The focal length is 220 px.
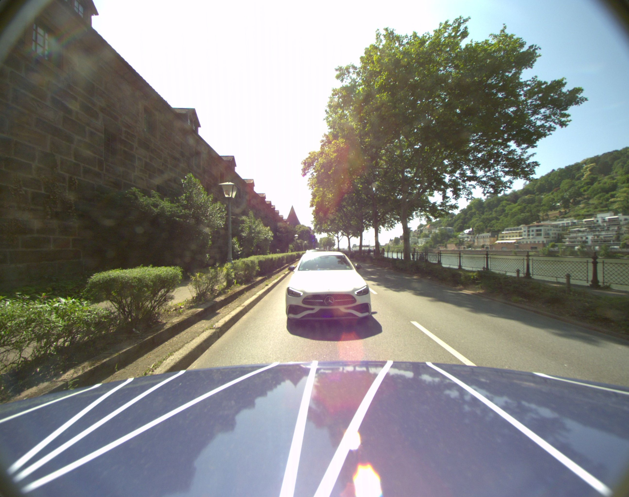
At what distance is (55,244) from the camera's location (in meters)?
6.61

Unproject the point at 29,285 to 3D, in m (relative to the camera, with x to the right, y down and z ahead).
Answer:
(-6.79, 0.83, 5.25)

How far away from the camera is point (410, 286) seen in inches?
393

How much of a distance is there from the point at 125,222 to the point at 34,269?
7.94 ft

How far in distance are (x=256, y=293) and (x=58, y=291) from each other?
4914 mm

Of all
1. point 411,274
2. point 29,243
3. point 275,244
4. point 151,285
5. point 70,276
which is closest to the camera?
point 151,285

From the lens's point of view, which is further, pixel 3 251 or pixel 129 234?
pixel 129 234

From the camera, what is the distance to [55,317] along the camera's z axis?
7.74 feet

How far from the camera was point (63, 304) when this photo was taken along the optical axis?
18.0ft

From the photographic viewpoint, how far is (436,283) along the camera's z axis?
1064 cm

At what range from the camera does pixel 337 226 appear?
2282 inches

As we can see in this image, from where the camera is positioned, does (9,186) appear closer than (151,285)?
No

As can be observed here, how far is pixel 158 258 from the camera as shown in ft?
28.3

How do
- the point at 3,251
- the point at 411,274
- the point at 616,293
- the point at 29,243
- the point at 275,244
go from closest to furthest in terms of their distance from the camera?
the point at 3,251 < the point at 29,243 < the point at 616,293 < the point at 411,274 < the point at 275,244

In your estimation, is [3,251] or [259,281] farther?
[259,281]

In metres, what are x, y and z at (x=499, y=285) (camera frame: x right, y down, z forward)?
(6.02, 1.14, 7.24)

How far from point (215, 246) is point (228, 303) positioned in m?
13.1

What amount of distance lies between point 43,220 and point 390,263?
18.3m

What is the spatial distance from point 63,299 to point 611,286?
54.7 feet

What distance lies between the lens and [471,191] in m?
20.1

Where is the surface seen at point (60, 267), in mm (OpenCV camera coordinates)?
(-7799, 508, 6747)

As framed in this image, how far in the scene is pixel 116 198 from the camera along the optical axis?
25.7ft

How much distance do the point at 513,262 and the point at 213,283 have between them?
13920 millimetres
